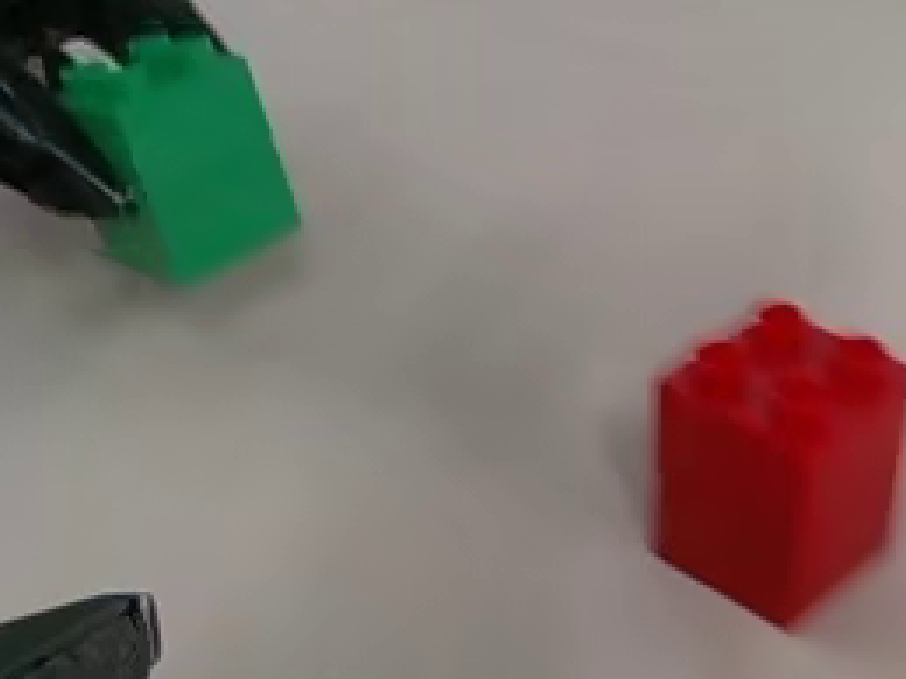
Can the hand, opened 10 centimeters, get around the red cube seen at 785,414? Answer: Yes.
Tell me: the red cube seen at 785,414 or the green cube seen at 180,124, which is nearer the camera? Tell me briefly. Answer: the red cube
